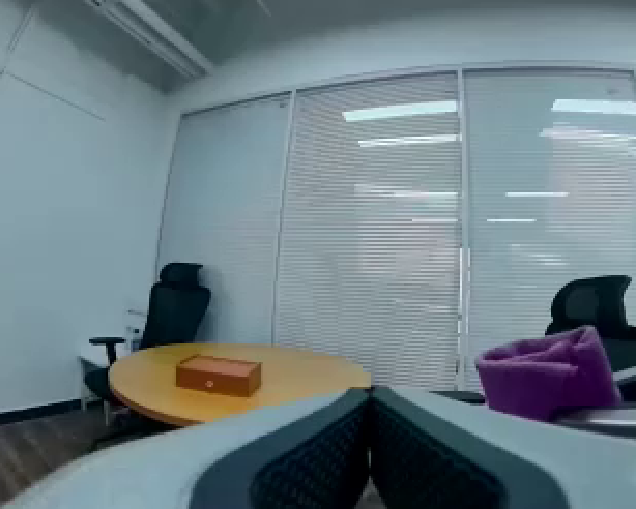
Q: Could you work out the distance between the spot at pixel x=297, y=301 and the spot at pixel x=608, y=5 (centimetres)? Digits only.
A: 298.8
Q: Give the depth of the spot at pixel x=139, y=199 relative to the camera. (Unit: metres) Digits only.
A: 2.529
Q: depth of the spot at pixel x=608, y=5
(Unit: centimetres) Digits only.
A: 120.1
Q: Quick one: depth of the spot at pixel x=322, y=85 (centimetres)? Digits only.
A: 200.5
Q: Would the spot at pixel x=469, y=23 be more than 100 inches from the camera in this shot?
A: No
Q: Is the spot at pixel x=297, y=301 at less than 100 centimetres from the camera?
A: No
